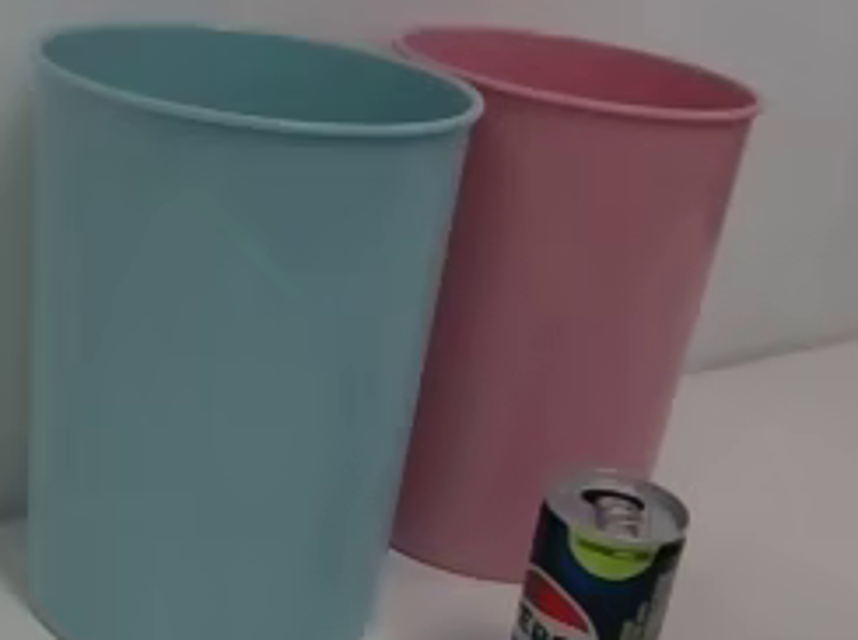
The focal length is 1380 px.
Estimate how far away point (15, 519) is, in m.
0.611
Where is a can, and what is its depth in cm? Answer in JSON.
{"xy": [593, 617], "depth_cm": 47.0}
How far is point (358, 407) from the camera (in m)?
0.489
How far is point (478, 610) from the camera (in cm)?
60.3
